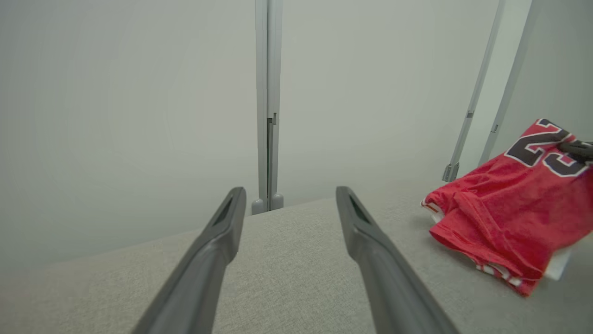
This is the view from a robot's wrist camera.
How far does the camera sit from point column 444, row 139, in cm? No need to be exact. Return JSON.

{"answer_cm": 107}

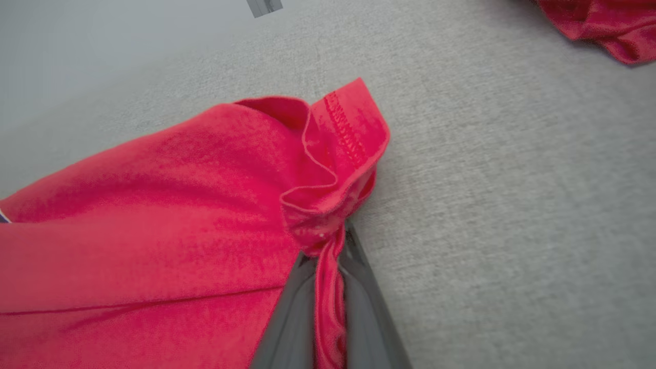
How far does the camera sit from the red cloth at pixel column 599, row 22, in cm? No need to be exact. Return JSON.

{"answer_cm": 11}

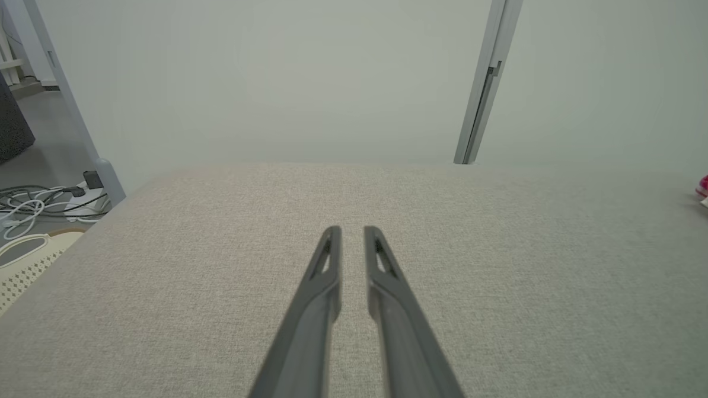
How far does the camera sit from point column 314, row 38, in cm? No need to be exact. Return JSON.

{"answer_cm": 65}

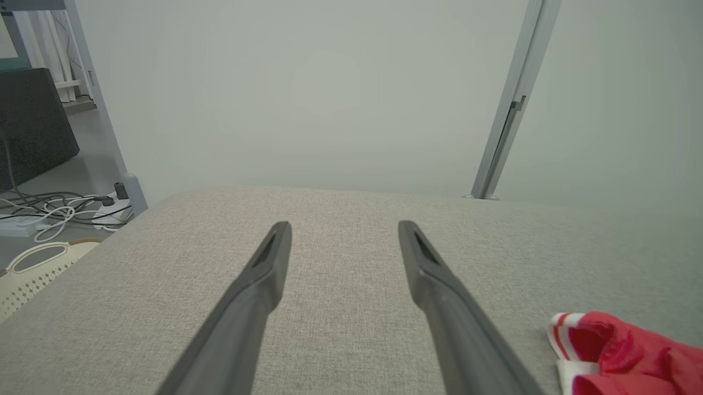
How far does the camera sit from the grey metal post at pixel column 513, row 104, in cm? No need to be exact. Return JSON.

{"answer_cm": 64}

